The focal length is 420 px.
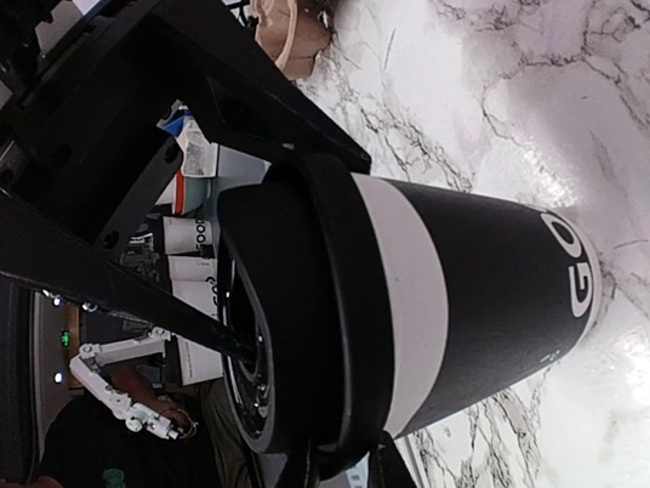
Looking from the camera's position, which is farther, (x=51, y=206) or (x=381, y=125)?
(x=381, y=125)

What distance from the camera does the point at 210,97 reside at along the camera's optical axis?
0.434 ft

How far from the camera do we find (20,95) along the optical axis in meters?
0.097

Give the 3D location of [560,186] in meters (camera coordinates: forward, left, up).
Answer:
(0.149, -0.095, 0.023)

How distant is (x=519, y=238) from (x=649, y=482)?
112 mm

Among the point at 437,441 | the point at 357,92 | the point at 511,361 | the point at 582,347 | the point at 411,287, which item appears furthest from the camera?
the point at 357,92

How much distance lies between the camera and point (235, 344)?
0.324 ft

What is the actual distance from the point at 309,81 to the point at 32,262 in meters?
0.332

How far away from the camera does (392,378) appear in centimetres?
8.0

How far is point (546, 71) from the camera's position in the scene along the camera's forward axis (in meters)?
0.149

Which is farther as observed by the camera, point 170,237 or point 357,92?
point 170,237

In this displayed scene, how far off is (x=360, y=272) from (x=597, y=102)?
0.404 feet

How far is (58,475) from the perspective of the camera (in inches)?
29.42

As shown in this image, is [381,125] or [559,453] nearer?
[559,453]

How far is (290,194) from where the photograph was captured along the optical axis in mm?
95

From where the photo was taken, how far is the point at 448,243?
0.309ft

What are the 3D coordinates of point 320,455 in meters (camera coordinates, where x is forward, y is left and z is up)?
(0.084, 0.001, -0.046)

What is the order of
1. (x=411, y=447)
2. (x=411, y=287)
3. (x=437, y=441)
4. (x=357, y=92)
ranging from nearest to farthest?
(x=411, y=287) → (x=437, y=441) → (x=411, y=447) → (x=357, y=92)

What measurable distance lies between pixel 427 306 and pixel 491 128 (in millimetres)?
130

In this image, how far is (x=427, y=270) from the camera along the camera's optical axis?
8.8 cm

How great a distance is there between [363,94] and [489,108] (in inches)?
4.92

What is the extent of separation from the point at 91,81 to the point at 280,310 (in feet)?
0.272

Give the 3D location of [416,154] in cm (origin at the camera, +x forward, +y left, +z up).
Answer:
(23.7, -5.3, 5.2)
